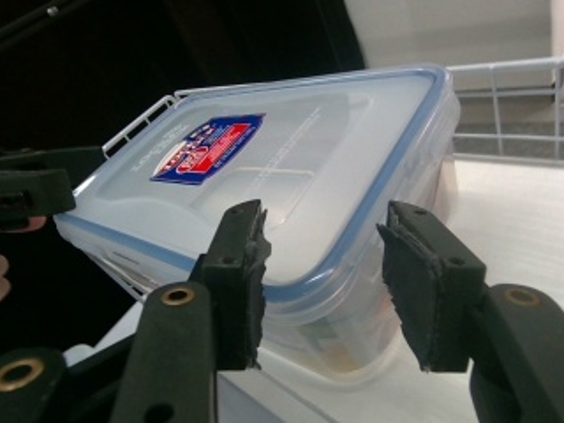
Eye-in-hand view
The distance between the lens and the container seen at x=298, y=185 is 19.9 centimetres.
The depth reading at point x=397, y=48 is 155.6 centimetres.
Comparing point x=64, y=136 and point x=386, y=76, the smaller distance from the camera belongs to point x=386, y=76.
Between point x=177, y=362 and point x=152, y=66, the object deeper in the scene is point x=152, y=66.
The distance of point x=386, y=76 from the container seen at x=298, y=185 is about 10.2 centimetres.
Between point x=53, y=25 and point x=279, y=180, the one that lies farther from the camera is point x=53, y=25.
